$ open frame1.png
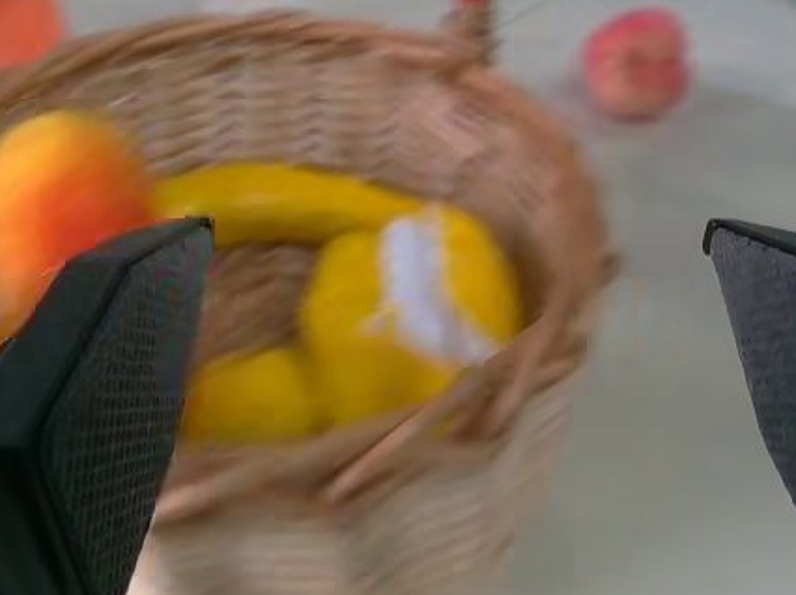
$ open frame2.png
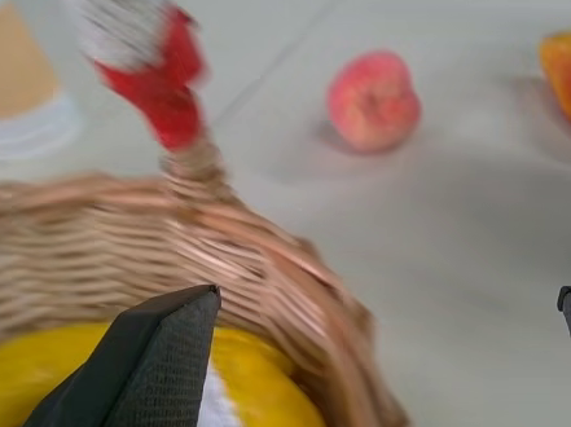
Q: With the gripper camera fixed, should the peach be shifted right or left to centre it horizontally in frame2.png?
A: Left
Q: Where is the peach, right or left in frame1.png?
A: Right
